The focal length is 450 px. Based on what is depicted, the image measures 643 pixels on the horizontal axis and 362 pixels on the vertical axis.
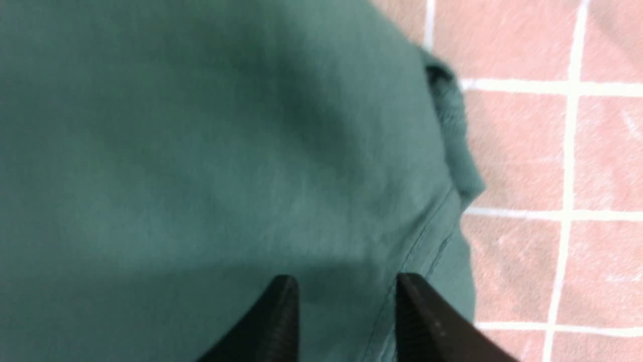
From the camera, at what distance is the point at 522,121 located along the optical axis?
140 millimetres

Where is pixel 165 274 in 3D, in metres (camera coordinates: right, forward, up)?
(-0.049, 0.134, -0.025)

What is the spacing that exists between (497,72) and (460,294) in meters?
0.07

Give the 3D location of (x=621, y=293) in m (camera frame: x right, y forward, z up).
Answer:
(0.095, 0.150, -0.034)

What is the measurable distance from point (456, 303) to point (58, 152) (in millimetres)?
127

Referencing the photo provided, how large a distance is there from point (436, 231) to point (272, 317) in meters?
0.06

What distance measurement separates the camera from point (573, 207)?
0.14 meters

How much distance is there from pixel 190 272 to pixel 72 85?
0.204 feet

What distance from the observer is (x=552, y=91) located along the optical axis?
13.9cm

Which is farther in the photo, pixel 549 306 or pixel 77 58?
pixel 549 306

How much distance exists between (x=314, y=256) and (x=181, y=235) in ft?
0.13

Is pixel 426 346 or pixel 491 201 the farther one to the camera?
pixel 491 201

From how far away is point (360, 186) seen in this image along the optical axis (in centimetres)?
12.7

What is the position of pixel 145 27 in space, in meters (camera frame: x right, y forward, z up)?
(-0.051, 0.125, 0.044)

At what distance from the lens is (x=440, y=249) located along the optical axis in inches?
5.17

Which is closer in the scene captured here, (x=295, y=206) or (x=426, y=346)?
(x=426, y=346)

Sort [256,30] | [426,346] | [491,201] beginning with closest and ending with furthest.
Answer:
[426,346], [256,30], [491,201]

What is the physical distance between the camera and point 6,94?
12.8 cm

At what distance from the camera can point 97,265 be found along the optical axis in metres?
0.13

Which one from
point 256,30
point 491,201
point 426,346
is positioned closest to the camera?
point 426,346

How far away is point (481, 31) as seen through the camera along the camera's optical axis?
136mm

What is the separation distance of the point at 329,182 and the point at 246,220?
0.03m

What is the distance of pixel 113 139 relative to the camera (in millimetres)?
130
